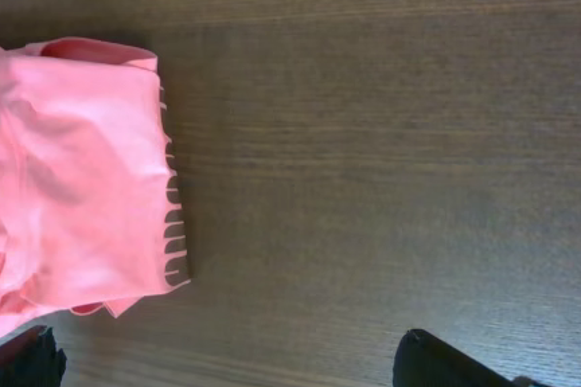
| left or right from the jaws to the pink fabric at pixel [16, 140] | Left |
| the pink fabric offset from the jaw tips along pointing direction | 18.2cm |
